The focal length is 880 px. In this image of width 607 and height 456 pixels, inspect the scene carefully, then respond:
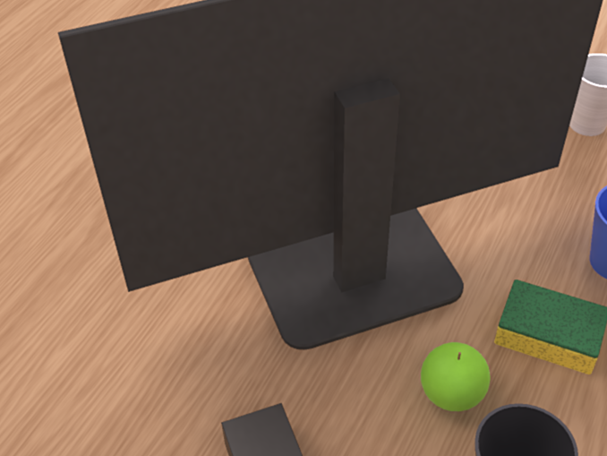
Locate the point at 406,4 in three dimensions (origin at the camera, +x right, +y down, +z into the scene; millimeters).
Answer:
(90, -197, 772)

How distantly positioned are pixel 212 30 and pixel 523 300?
0.46 metres

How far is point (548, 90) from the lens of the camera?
0.92 m

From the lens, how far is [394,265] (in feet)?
3.35

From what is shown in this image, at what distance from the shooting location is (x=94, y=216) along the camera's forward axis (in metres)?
1.10

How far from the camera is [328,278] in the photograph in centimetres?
101.0

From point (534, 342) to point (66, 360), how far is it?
502 mm

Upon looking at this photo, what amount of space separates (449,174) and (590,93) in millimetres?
288

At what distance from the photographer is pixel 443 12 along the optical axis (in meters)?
0.79

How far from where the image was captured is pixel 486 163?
0.97 metres

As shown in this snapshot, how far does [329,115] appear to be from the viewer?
83.3cm

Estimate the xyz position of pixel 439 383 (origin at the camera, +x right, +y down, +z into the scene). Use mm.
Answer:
(134, 154, 863)

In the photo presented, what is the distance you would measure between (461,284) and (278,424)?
0.938 ft

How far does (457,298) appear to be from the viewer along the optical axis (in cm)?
99.3
